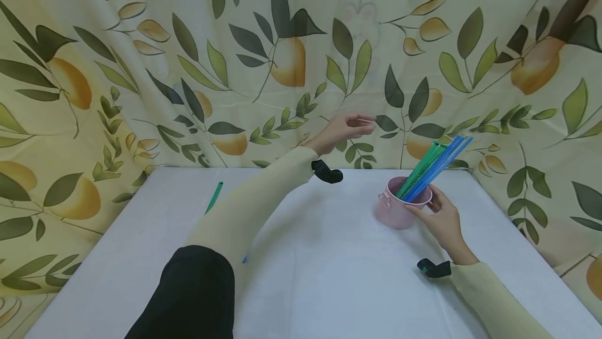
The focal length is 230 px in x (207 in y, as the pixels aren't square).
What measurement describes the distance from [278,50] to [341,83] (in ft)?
0.522

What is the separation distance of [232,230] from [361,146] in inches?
18.57

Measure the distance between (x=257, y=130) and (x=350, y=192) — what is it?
1.063 ft

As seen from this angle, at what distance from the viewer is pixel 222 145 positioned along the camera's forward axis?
0.664 metres

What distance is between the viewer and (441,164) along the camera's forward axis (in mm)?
489

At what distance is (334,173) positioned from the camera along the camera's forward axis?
1.310 ft

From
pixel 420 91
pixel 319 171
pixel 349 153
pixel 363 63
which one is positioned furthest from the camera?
pixel 349 153

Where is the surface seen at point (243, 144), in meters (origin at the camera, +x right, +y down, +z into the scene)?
(-0.138, -0.083, 0.655)

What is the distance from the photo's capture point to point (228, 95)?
1.778ft

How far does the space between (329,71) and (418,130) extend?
0.306 metres

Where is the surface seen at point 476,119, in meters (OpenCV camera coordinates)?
(0.476, -0.145, 0.581)

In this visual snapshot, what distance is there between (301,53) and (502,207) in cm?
64.3

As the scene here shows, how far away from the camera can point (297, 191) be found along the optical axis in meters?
0.637

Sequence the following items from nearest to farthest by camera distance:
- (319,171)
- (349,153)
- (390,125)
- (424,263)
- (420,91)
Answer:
(319,171), (424,263), (420,91), (390,125), (349,153)

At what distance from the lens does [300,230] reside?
532 millimetres

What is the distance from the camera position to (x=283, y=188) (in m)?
0.349

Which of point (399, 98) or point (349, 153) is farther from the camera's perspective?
point (349, 153)

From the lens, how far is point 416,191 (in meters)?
0.512

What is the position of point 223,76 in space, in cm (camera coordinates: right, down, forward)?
(-15.4, -23.4, 51.2)

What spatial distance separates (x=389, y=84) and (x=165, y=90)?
536 mm

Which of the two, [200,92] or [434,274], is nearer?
[434,274]

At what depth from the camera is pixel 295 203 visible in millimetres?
597

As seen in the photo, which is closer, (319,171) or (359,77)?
(319,171)
